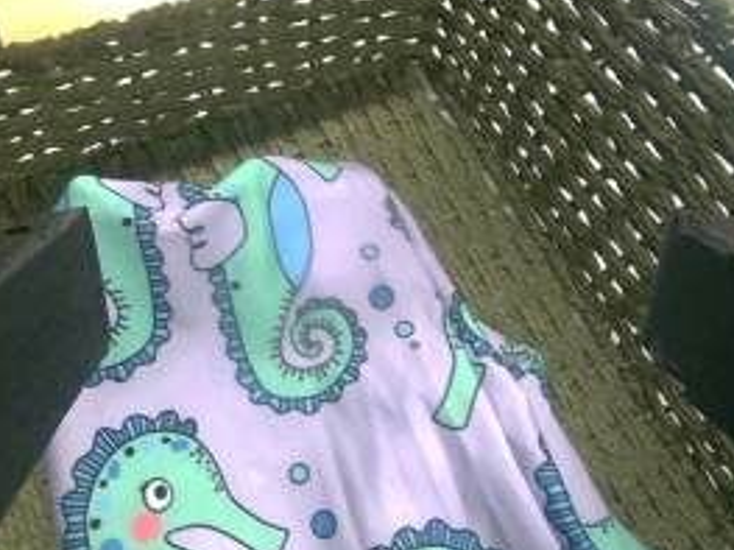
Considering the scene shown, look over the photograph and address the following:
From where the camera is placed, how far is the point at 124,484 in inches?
6.64

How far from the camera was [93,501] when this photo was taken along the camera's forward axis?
0.539ft

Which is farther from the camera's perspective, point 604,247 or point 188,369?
point 604,247

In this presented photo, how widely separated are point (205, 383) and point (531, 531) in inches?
4.23

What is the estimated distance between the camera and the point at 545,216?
0.246 metres

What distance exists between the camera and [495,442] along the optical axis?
17.8 cm

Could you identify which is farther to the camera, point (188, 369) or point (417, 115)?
point (417, 115)

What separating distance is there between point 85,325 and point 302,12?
18.0 centimetres

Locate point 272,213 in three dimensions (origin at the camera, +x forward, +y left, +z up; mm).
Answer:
(202, 32, 20)

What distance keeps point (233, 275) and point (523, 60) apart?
131 millimetres

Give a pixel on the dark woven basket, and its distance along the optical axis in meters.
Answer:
[634,138], 0.194 meters

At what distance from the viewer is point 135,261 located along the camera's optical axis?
0.182m

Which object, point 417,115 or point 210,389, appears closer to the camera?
point 210,389

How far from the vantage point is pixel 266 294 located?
7.87 inches

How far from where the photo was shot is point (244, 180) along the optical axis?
198 millimetres

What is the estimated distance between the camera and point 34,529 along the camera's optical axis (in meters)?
0.180

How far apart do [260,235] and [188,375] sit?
0.167 ft

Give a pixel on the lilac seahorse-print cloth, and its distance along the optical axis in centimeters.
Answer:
[330,431], 19.0 centimeters

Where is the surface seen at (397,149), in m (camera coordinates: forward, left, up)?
(0.264, -0.013, 0.054)
